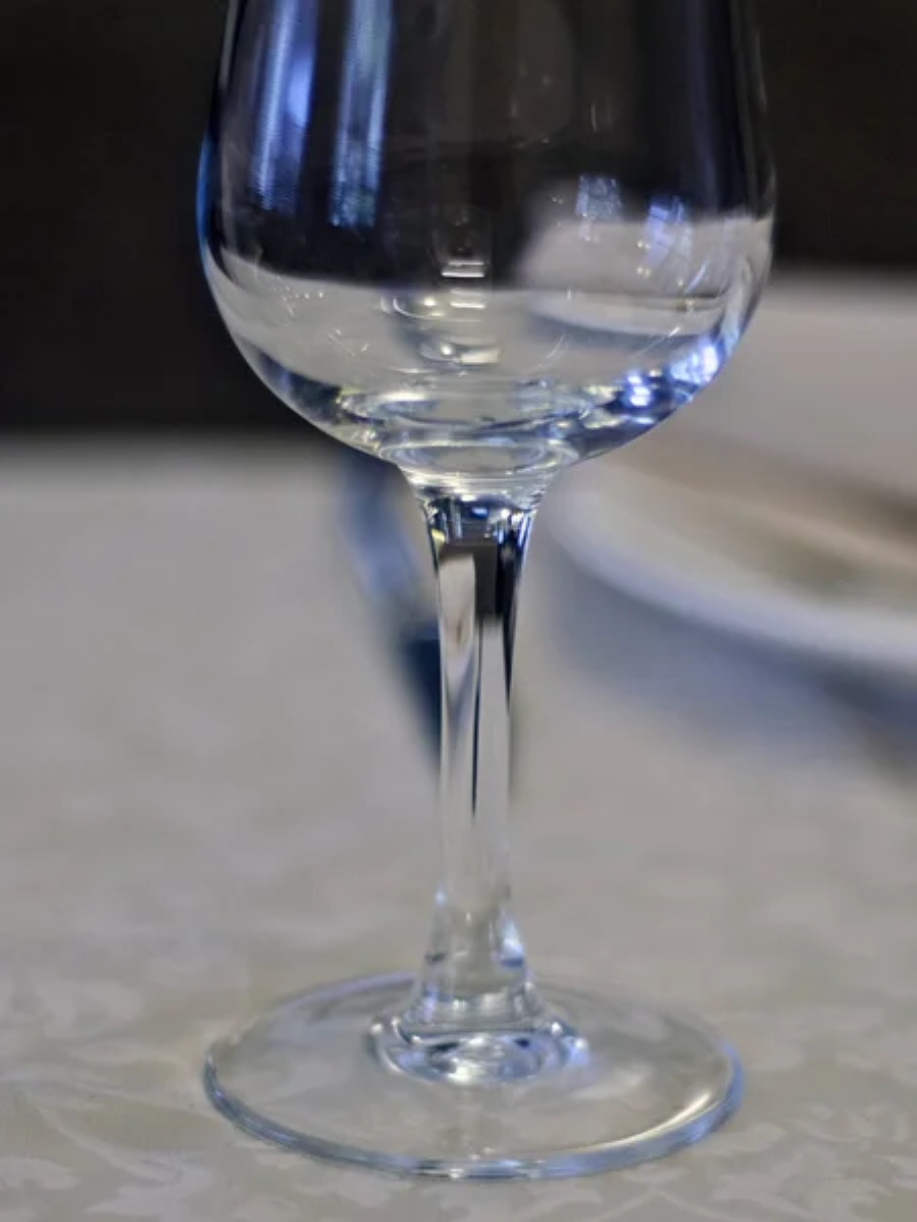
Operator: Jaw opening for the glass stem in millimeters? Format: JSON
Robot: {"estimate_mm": 8}
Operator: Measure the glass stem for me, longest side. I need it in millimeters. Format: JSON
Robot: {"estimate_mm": 64}
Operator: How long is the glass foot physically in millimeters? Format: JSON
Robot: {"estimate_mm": 62}
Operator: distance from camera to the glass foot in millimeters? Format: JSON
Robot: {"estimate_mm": 323}
